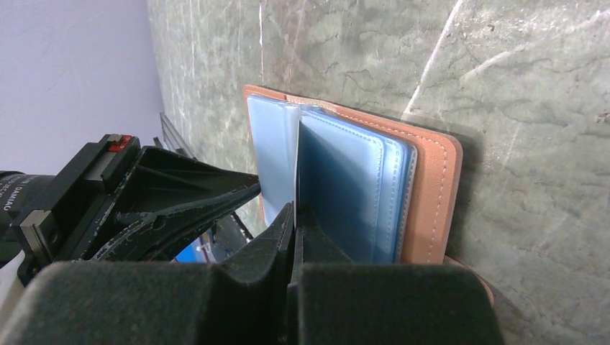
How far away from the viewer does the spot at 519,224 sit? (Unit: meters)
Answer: 0.082
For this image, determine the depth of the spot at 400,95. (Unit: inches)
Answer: 4.2
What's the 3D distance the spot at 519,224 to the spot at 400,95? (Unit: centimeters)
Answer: 5.4
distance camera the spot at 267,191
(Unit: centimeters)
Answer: 21.0
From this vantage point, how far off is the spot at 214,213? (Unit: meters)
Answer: 0.200
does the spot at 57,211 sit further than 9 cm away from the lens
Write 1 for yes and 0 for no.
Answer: 1
